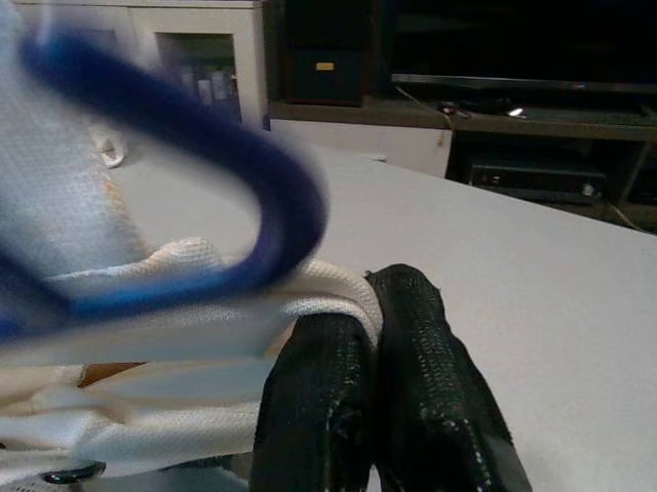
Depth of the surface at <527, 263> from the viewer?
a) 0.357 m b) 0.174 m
a
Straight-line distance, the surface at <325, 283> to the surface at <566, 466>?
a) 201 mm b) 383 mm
a
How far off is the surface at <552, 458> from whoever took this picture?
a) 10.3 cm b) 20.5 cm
b
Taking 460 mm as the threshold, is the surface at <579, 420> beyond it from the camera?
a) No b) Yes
a
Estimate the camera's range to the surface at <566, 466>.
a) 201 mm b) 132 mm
a
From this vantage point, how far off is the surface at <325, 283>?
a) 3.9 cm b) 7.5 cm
b
